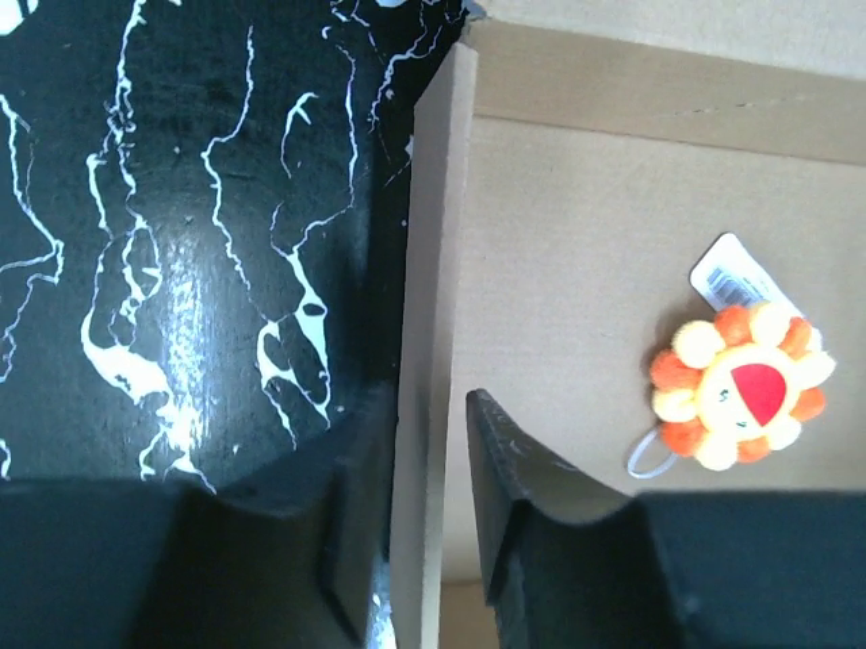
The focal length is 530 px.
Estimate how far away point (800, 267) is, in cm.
21.9
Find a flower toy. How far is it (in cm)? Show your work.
Position in the image: (738, 377)
Edge pixels: (658, 416), (825, 353)
Apparent size = √((825 − 658)² + (416 − 353)²) = 178 px
True size ≈ 6.8 cm
Depth = focal length × true size ÷ apparent size = 530 × 6.8 ÷ 178 = 20.2 cm
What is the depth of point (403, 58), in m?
0.17
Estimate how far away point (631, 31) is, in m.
0.13
